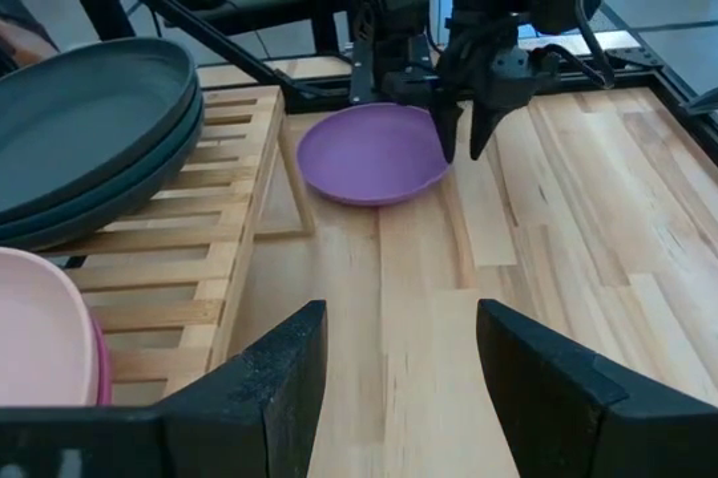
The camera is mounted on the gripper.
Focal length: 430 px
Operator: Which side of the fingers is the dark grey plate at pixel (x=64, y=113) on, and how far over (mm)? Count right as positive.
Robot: -225
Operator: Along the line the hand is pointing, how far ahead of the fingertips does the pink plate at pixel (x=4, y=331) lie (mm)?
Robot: 70
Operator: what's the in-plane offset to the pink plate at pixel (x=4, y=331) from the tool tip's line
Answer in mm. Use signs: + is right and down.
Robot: [-176, +51]
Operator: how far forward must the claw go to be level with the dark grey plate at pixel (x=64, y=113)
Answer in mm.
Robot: 217
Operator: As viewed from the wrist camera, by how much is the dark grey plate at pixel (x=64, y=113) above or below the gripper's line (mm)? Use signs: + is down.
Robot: -34
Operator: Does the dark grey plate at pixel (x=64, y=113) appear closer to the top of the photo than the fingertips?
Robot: yes
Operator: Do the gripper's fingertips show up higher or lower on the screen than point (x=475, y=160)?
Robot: lower
